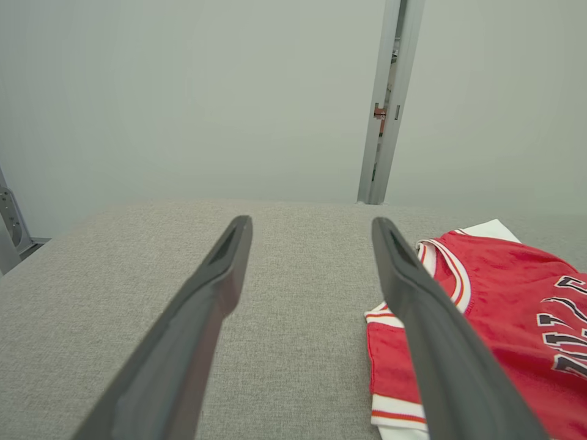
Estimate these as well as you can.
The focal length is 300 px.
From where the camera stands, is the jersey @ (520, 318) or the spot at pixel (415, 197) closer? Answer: jersey @ (520, 318)
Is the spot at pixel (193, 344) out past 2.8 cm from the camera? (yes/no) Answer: Yes
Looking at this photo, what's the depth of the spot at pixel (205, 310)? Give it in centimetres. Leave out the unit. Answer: 7.1
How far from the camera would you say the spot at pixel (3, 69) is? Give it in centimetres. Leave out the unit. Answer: 66.9
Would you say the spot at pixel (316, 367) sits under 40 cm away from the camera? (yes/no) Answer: Yes
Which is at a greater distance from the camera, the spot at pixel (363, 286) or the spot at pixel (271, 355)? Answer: spot at pixel (363, 286)
